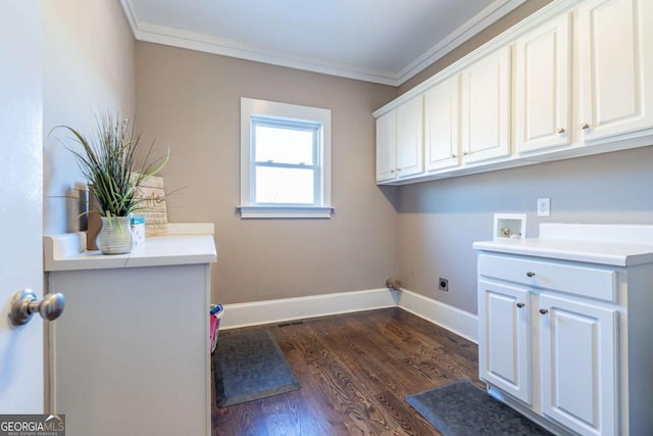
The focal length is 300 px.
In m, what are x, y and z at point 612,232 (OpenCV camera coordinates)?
(1.55, 0.08, 1.61)

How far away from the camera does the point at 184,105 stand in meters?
2.61

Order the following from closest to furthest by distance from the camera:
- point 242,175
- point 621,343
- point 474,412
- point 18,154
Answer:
point 18,154, point 621,343, point 474,412, point 242,175

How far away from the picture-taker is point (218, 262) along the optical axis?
2709mm

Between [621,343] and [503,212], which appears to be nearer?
[621,343]

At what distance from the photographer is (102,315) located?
1.07m

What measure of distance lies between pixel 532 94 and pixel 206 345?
85.1 inches

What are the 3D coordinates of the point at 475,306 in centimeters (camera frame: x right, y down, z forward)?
(122, 72, 242)

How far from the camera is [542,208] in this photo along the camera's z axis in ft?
6.44

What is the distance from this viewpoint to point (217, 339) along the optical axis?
2445mm

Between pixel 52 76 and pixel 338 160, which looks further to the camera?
pixel 338 160

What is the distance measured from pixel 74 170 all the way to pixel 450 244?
8.78 ft

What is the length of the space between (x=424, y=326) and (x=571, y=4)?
2.46 m

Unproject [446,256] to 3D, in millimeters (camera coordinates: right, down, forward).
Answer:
(1102, 356, 2727)

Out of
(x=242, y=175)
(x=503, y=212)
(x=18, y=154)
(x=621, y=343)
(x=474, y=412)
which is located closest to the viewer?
(x=18, y=154)

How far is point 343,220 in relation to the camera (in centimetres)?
316

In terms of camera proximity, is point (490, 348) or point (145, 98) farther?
point (145, 98)

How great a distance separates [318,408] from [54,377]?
1172mm

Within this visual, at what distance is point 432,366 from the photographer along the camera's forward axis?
6.69 ft

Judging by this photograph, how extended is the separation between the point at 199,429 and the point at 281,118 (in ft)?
8.25

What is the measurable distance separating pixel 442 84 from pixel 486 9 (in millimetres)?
593

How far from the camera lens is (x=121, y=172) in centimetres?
133

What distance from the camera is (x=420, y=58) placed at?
2936 millimetres
